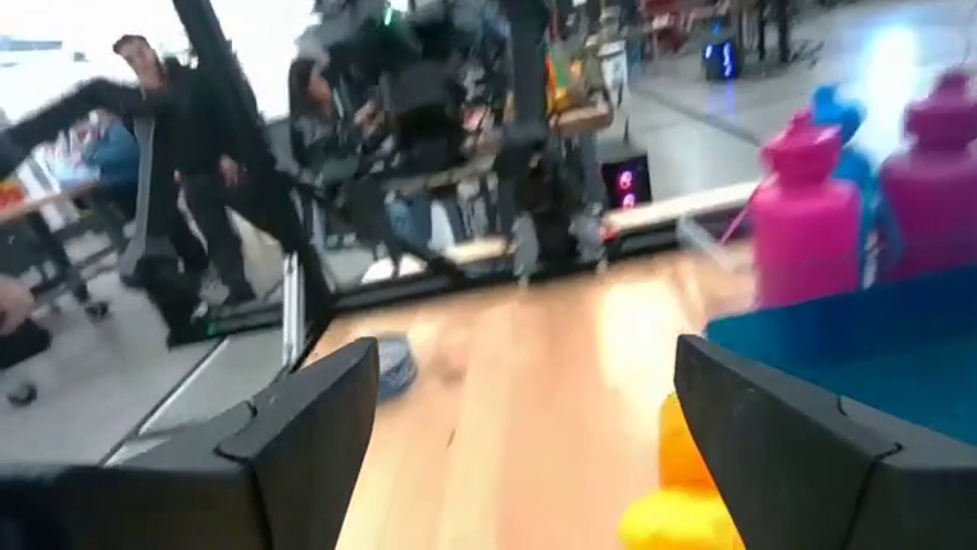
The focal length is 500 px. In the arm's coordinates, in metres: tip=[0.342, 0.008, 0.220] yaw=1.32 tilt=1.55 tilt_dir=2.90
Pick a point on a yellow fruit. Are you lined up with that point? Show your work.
Yellow fruit: at (687, 474)
Spot straight below the gripper: below the picture
Error right in the picture ≈ 0.064 m
Error up in the picture ≈ 0.134 m
Picture right, in the arm's axes = (cos(yaw), sin(yaw)) = (cos(1.32), sin(1.32)) = (0.248, 0.969)
Picture up, in the arm's axes = (-sin(yaw), cos(yaw)) = (-0.969, 0.248)
Move = error right · picture right + error up · picture up = 0.064 · (0.248, 0.969) + 0.134 · (-0.969, 0.248) = (-0.114, 0.095) m
New position = tip + move = (0.342, 0.008) + (-0.114, 0.095) = (0.228, 0.103) m
Distance to move = √((-0.114)² + 0.095²) = 0.148 m
Lined up (within 0.02 m)? 0.148 ≥ 0.02, so no
